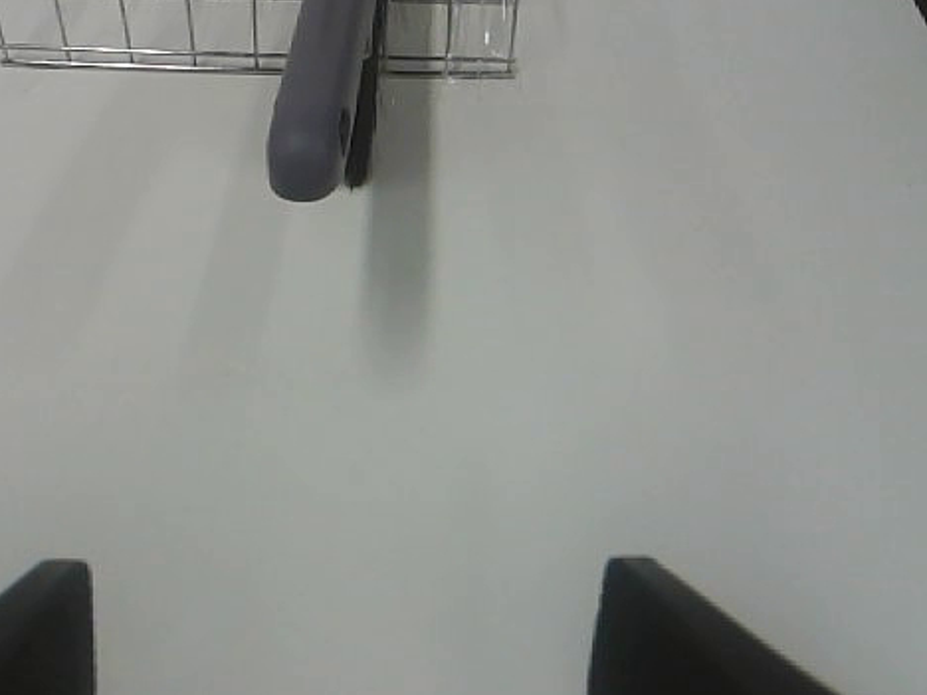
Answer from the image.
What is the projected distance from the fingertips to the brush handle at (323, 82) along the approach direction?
27.3 cm
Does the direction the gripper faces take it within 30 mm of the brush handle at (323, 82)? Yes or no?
no
